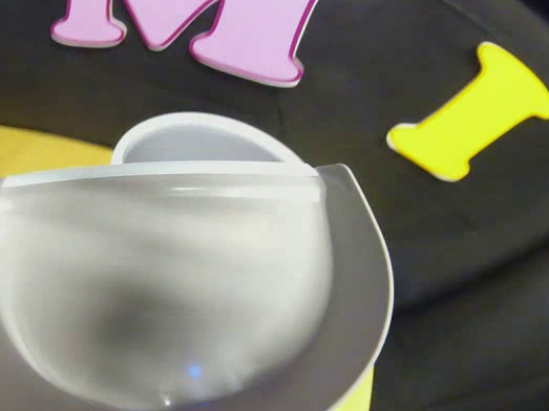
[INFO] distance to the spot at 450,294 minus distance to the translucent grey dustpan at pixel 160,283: 586 millimeters
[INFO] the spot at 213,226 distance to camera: 168 millimeters
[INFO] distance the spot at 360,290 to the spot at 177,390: 98 millimeters
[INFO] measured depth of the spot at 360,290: 148 millimeters
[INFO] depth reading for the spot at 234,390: 128 millimeters
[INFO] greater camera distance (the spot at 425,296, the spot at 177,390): The spot at 425,296
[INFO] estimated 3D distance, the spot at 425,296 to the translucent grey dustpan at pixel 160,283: 779 millimeters
